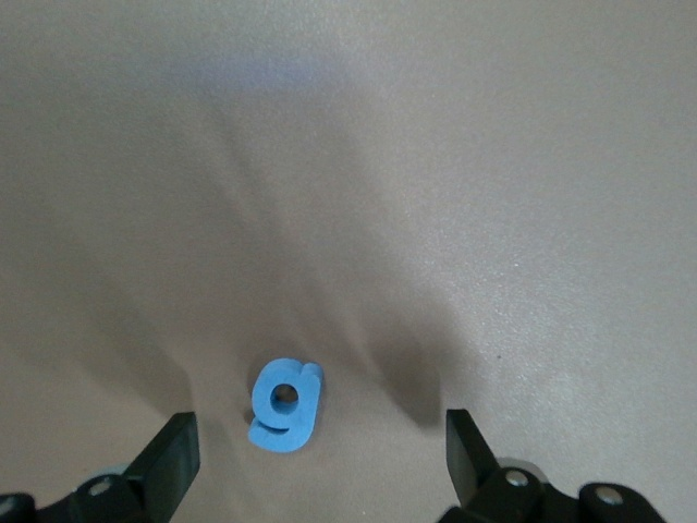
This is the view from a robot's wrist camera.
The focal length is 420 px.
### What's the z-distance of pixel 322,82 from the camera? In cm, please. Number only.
13.9

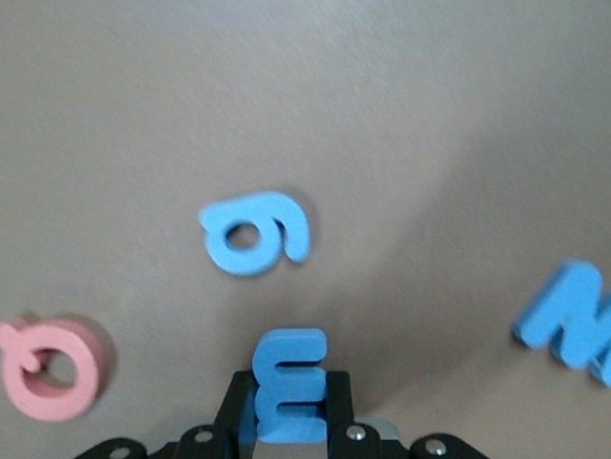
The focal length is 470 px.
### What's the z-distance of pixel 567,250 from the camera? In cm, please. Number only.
14.9

